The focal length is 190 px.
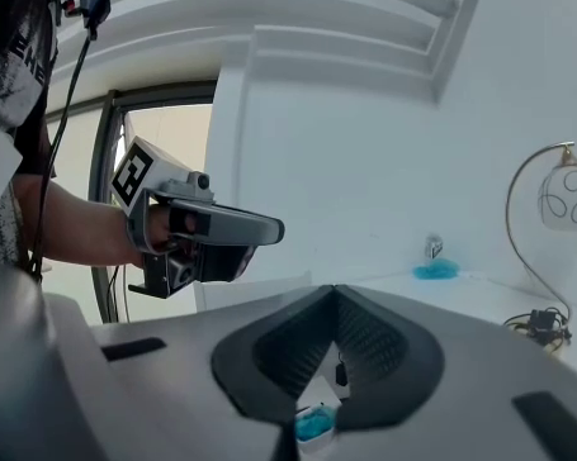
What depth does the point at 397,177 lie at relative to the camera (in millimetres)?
678

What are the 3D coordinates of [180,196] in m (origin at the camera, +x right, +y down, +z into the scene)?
(-0.109, -0.030, 0.185)

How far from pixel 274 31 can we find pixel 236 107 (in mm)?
471

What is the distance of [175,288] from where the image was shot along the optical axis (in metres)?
0.195

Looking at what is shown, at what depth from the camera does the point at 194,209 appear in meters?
0.169

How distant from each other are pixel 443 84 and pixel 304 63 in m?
0.673

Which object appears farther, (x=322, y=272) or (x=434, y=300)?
(x=322, y=272)

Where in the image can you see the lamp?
(556, 224)

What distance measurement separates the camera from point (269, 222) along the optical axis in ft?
0.573

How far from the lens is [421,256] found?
28.07 inches

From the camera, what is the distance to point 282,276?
25.22 inches

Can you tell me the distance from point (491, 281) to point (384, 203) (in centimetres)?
52.6

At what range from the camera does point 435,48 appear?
49.9cm

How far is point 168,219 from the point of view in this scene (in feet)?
0.603

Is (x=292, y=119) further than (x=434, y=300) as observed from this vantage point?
Yes

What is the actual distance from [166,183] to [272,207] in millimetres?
538

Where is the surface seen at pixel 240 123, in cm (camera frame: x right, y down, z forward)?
(-19.6, -39.3, 65.7)
